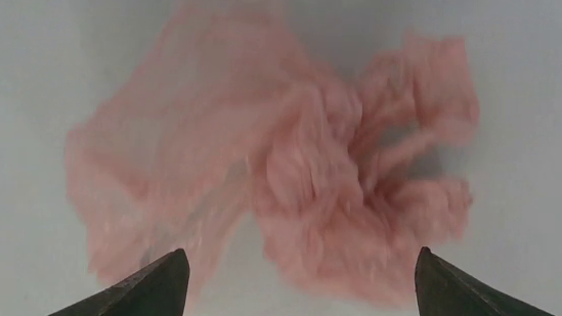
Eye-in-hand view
Q1. What forward distance along the approach axis separates the fingertips from the pink bag near (297, 192) in millimetres? Format: JSON
A1. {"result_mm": 49}

